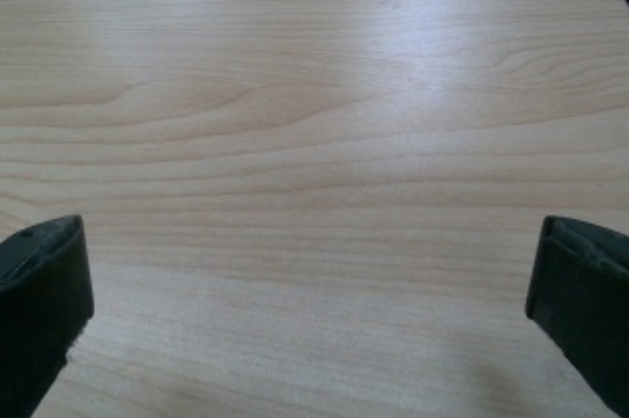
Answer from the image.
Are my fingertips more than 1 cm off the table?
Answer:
yep
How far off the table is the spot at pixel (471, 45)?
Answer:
Its height is 0.0 cm.
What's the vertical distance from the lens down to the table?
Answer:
The camera is at 11.5 cm.
